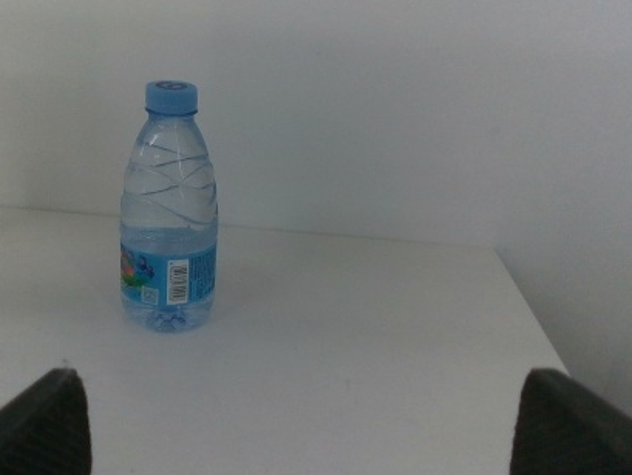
far object the spot at (498,198) vs the spot at (532,321): the spot at (498,198)
distance the spot at (76,121) to the spot at (331,138): 0.23 m
the spot at (353,338) distance from lens: 0.50 m
measured depth of the spot at (563,138): 0.63 m
direct distance the spot at (316,34)–the spot at (353,338): 0.26 m
